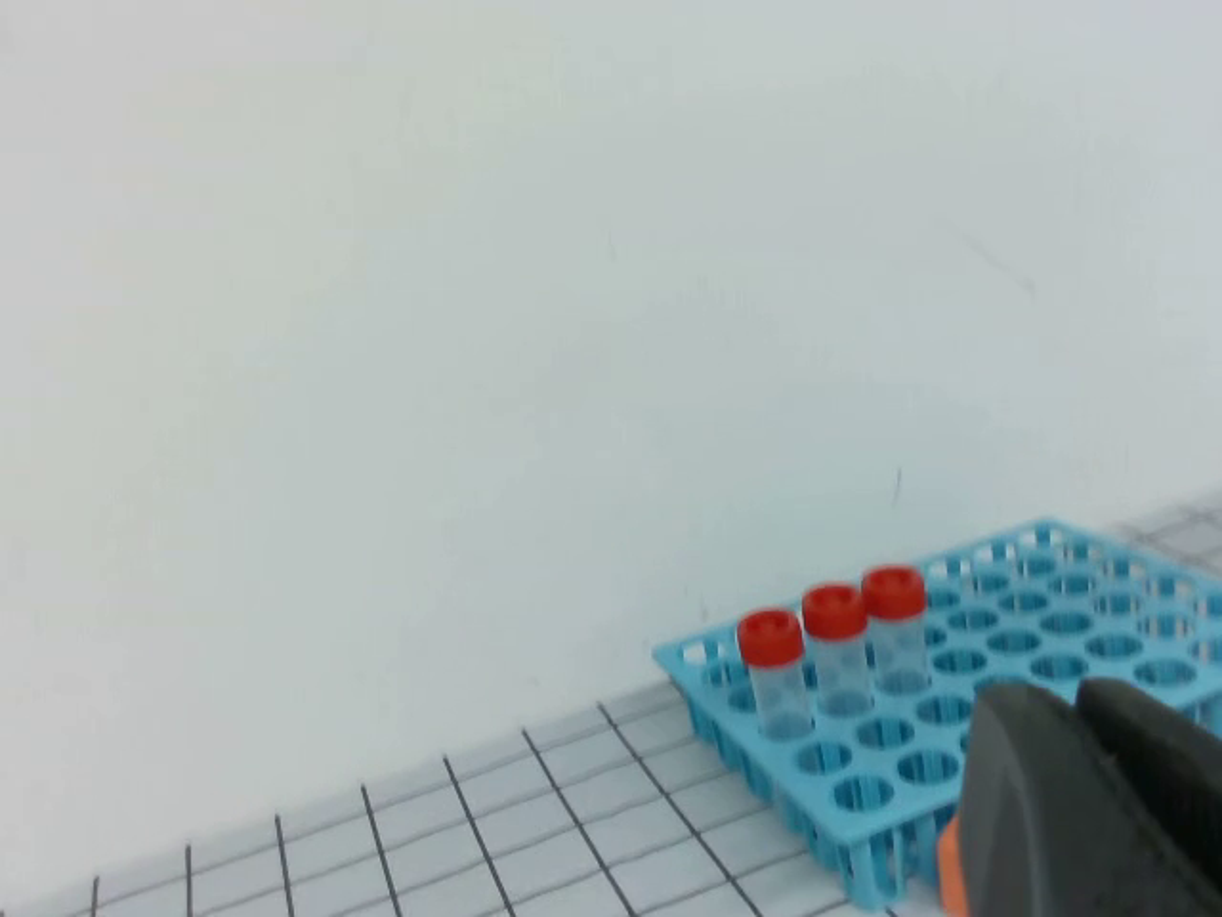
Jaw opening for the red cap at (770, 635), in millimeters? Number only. 27
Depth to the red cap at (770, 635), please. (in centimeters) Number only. 50.5
